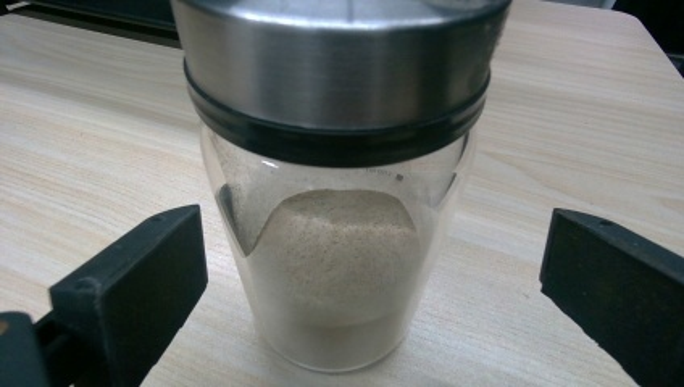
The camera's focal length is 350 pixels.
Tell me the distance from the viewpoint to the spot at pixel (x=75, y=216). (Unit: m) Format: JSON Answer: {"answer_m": 0.162}
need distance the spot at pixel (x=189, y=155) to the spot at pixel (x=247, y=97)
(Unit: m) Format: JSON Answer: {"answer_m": 0.159}
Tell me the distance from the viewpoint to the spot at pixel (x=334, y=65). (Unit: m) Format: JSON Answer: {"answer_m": 0.047}
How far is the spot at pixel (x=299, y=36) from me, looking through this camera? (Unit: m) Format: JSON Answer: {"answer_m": 0.044}
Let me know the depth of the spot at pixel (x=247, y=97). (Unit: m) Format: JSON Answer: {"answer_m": 0.053}
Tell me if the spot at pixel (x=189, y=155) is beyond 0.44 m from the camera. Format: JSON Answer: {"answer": false}
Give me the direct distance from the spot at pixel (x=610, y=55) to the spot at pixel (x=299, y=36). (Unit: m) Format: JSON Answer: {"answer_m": 0.363}
